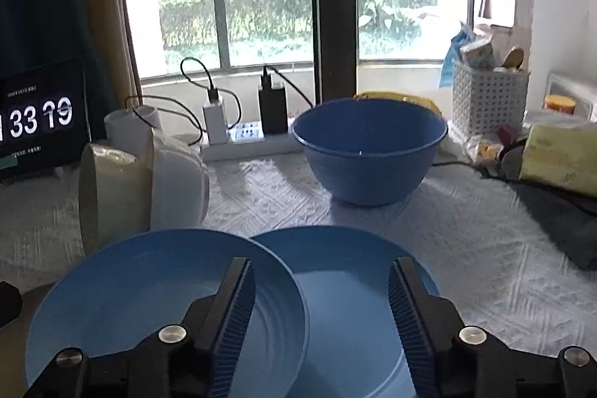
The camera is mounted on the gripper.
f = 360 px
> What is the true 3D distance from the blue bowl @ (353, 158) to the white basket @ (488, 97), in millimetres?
273 mm
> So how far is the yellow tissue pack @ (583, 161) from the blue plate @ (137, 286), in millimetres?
435 mm
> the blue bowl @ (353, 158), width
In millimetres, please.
124 mm
